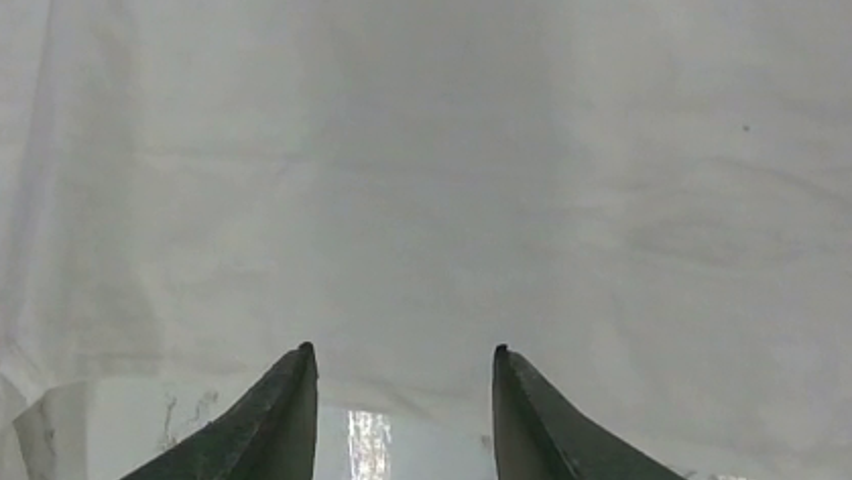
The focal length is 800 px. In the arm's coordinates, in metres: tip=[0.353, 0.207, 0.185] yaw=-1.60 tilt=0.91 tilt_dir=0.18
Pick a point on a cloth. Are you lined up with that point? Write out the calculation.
Cloth: pixel (649, 78)
Where the gripper would land if lowered vertically: (517, 319)
Offset right in the picture ~ 0.050 m
Offset up in the picture ~ 0.092 m
Picture right, in the arm's axes = (cos(yaw), sin(yaw)) = (cos(-1.60), sin(-1.60)) = (-0.029, -1.000)
Picture up, in the arm's axes = (-sin(yaw), cos(yaw)) = (1.000, -0.029)
Move = offset right * picture right + offset up * picture up = 0.050 * (-0.029, -1.000) + 0.092 * (1.000, -0.029) = (0.091, -0.053) m
New position = tip + move = (0.353, 0.207) + (0.091, -0.053) = (0.444, 0.154) m
Length of the move = sqrt(0.091**2 + (-0.053)**2) = 0.105 m
Lined up (within 0.02 m)? 0.105 >= 0.02, so no
